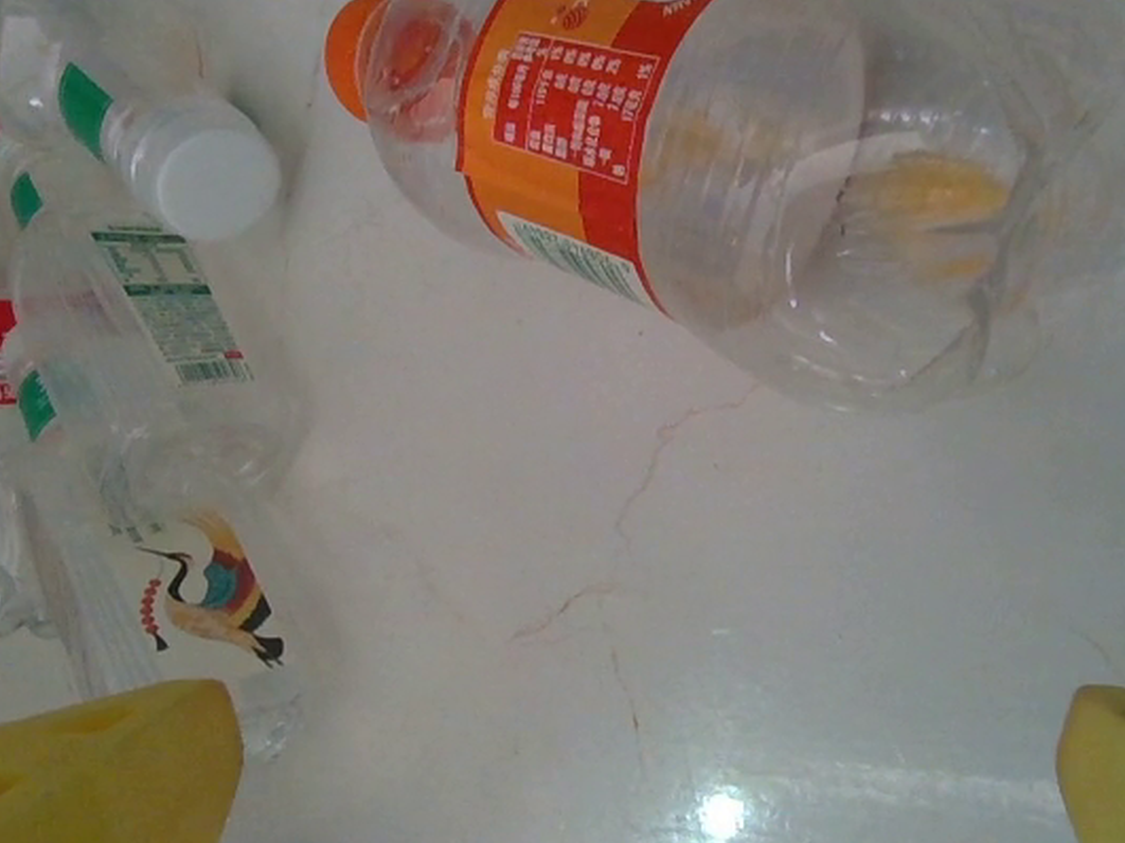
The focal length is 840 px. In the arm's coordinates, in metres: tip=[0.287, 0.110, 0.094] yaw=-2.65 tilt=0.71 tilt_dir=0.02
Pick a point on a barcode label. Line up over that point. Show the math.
Barcode label: pixel (568, 255)
Where the gripper would land: (913, 547)
Offset right in the image ≈ -0.041 m
Offset up in the image ≈ 0.054 m
Image right, in the arm's axes = (cos(yaw), sin(yaw)) = (cos(-2.65), sin(-2.65)) = (-0.882, -0.472)
Image up, in the arm's axes = (-sin(yaw), cos(yaw)) = (0.472, -0.882)
Move = offset right * image right + offset up * image up = -0.041 * (-0.882, -0.472) + 0.054 * (0.472, -0.882) = (0.062, -0.028) m
Target = tip + move = (0.287, 0.110) + (0.062, -0.028) = (0.349, 0.082) m
Distance to move = sqrt(0.062^2 + (-0.028)^2) = 0.068 m
Lined up before moving (within 0.02 m)? 0.068 >= 0.02, so no
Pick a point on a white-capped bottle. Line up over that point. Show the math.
White-capped bottle: pixel (83, 54)
Where the gripper would land: (913, 547)
Offset right in the image ≈ -0.245 m
Offset up in the image ≈ 0.120 m
Image right, in the arm's axes = (cos(yaw), sin(yaw)) = (cos(-2.65), sin(-2.65)) = (-0.882, -0.472)
Image up, in the arm's axes = (-sin(yaw), cos(yaw)) = (0.472, -0.882)
Move = offset right * image right + offset up * image up = -0.245 * (-0.882, -0.472) + 0.120 * (0.472, -0.882) = (0.273, 0.010) m
Target = tip + move = (0.287, 0.110) + (0.273, 0.010) = (0.560, 0.120) m
Distance to move = sqrt(0.273^2 + 0.010^2) = 0.273 m
Lined up before moving (within 0.02 m)? 0.273 >= 0.02, so no
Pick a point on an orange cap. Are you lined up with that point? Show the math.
Orange cap: pixel (352, 32)
Where the gripper would land: (913, 547)
Offset right in the image ≈ -0.112 m
Offset up in the image ≈ 0.103 m
Image right, in the arm's axes = (cos(yaw), sin(yaw)) = (cos(-2.65), sin(-2.65)) = (-0.882, -0.472)
Image up, in the arm's axes = (-sin(yaw), cos(yaw)) = (0.472, -0.882)
Move = offset right * image right + offset up * image up = -0.112 * (-0.882, -0.472) + 0.103 * (0.472, -0.882) = (0.147, -0.038) m
Target = tip + move = (0.287, 0.110) + (0.147, -0.038) = (0.434, 0.072) m
Distance to move = sqrt(0.147^2 + (-0.038)^2) = 0.152 m
Lined up (within 0.02 m)? 0.152 >= 0.02, so no
